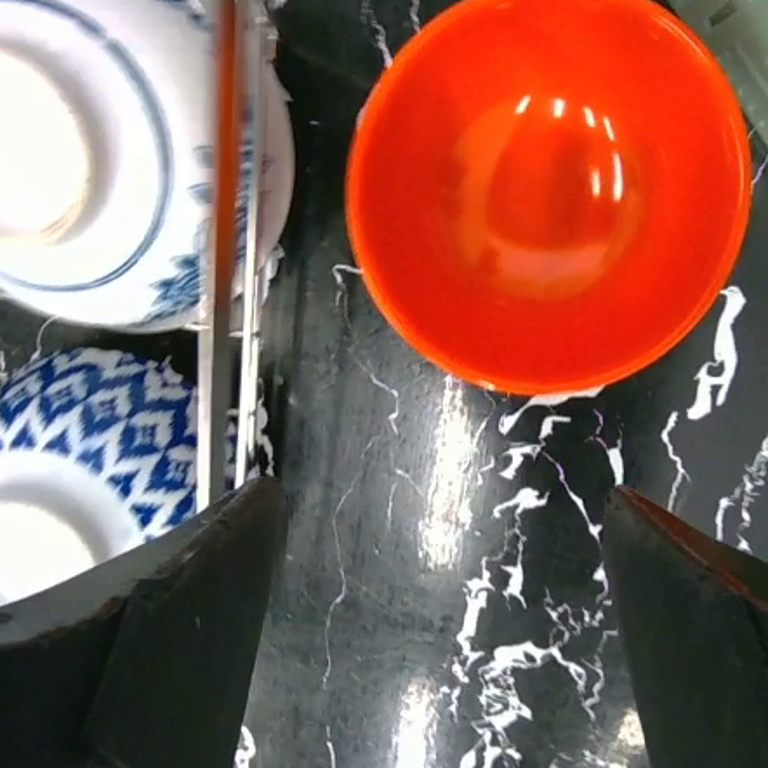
From the camera's viewpoint, is the orange bowl at pixel (549,171) to the left of the gripper? Answer in JSON.
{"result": false}
For the blue-and-white bowl at pixel (47,113), the stationary target, which direction must the orange bowl at pixel (549,171) be moved horizontally in the image? Answer in JSON.
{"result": "left"}
Is advancing the gripper 6.9 inches enough to take its fingertips past the blue-and-white bowl at pixel (47,113)? Answer in JSON.
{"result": true}
